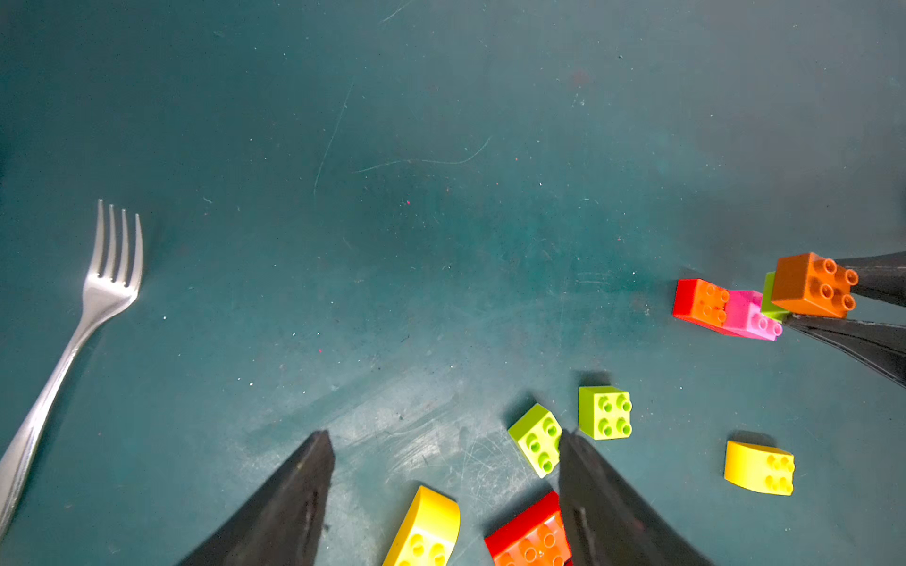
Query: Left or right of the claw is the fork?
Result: Left.
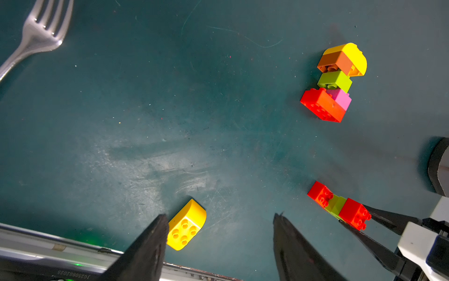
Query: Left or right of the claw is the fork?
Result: Left.
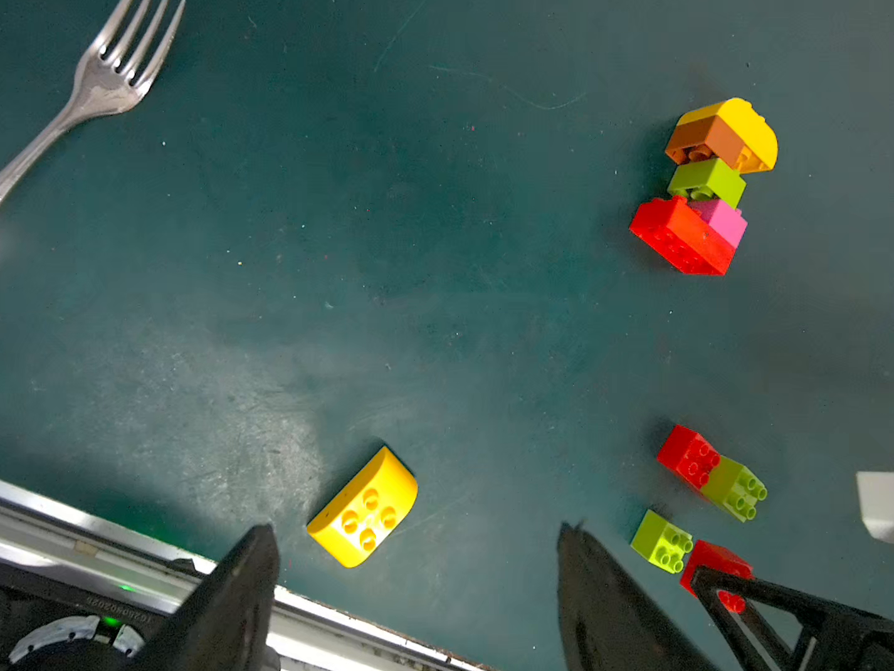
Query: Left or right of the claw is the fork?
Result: Left.
